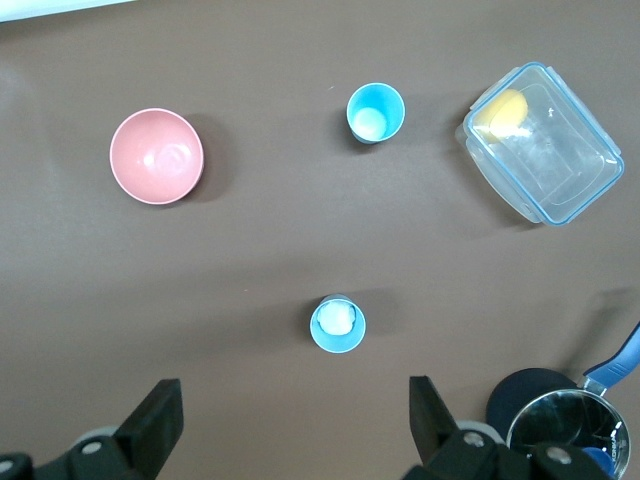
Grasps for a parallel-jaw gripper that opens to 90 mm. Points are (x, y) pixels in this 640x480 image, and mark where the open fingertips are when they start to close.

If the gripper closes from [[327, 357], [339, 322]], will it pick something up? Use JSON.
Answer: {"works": true}

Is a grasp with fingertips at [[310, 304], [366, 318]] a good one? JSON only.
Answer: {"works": true}

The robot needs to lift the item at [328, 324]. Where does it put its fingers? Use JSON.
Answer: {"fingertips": [[308, 321], [366, 315]]}

